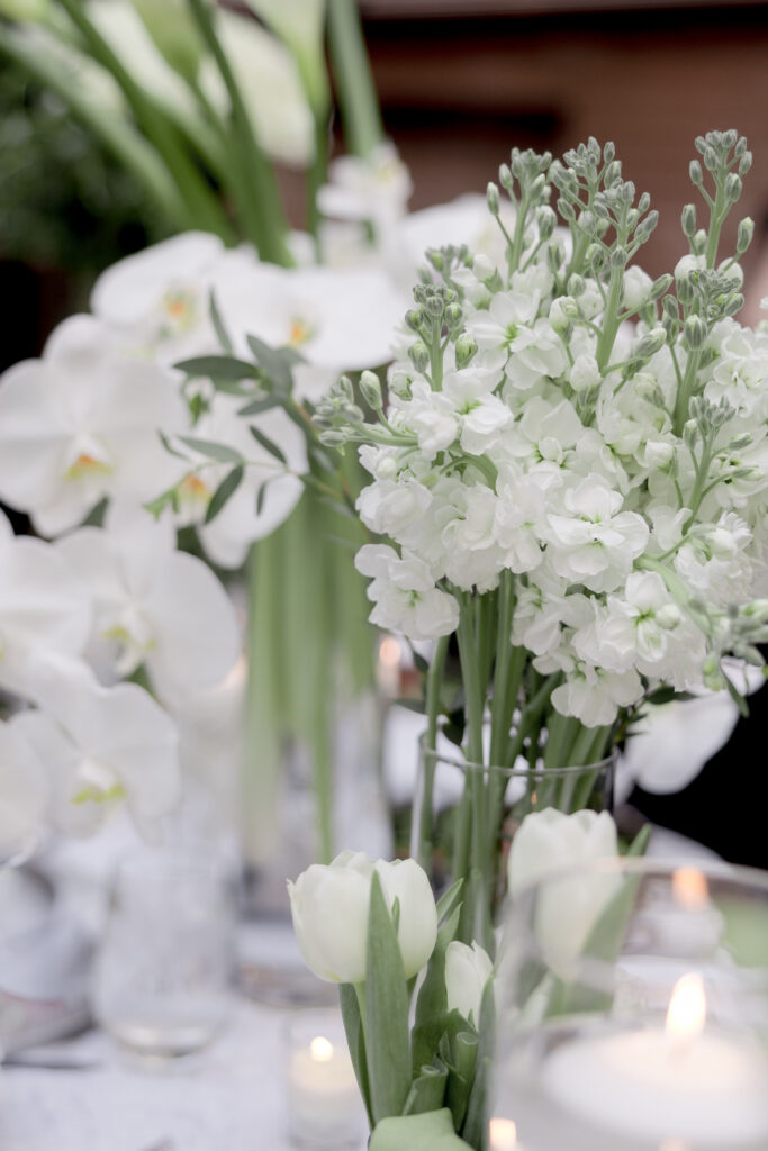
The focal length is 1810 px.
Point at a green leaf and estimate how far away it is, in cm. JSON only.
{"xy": [386, 1012], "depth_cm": 66.1}
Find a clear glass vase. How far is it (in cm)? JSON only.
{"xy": [489, 819], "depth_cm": 72.7}
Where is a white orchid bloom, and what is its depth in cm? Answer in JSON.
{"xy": [309, 316], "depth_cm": 97.0}
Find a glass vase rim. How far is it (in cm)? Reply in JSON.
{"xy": [512, 769], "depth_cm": 72.2}
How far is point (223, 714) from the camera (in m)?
1.238
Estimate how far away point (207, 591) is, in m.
0.871
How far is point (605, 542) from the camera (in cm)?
63.8
